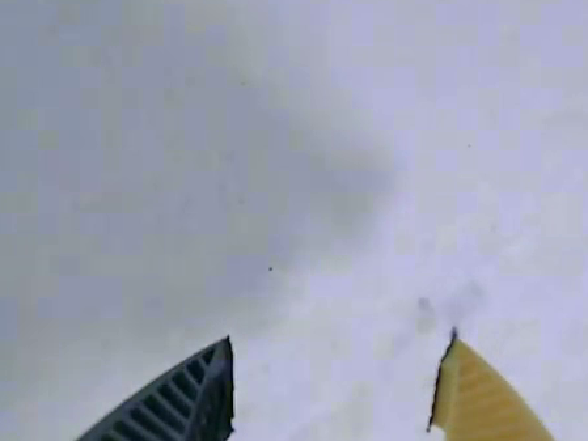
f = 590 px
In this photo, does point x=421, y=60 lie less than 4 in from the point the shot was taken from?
nope
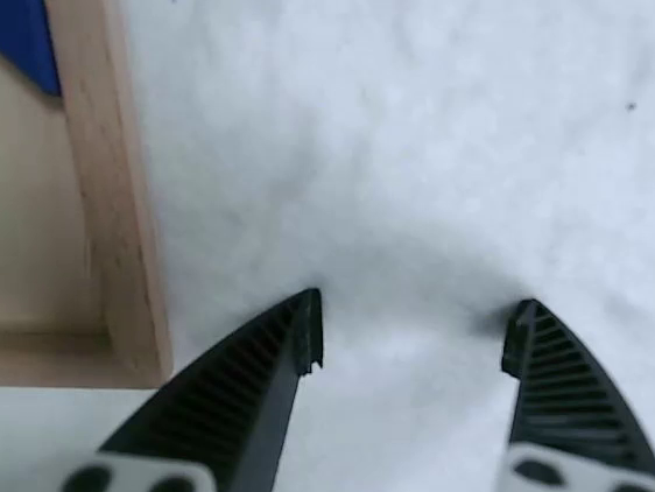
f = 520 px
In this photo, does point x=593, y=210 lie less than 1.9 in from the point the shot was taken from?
nope
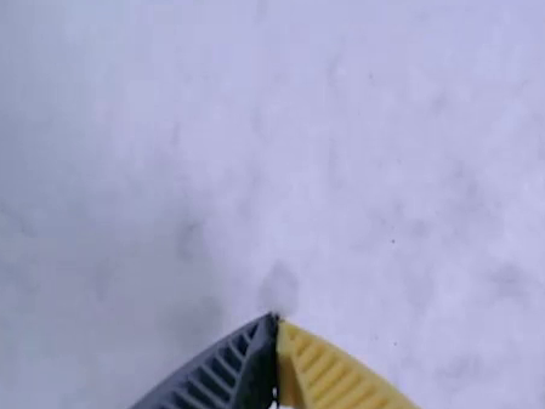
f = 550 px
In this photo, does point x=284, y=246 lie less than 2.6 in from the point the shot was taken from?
nope
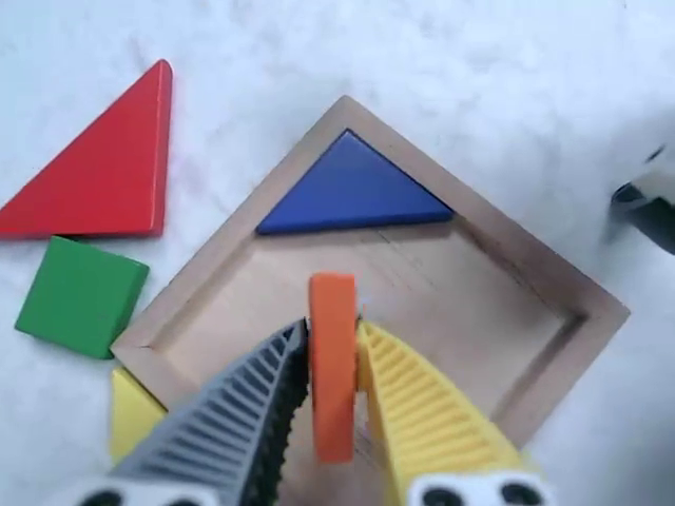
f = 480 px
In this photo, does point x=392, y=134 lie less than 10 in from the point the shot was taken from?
yep
